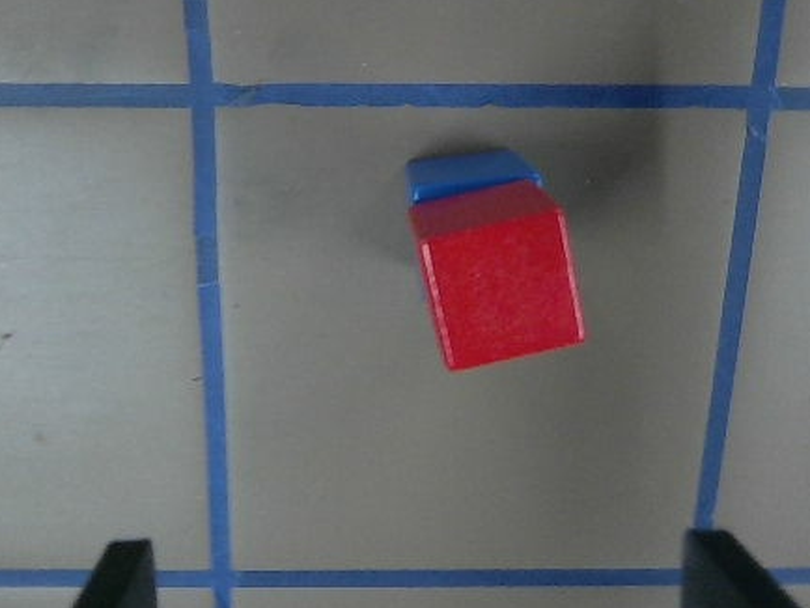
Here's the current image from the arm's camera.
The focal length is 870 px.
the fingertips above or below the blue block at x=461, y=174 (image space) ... below
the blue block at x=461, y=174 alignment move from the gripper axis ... 31mm right; 67mm up
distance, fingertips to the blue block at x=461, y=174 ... 203mm
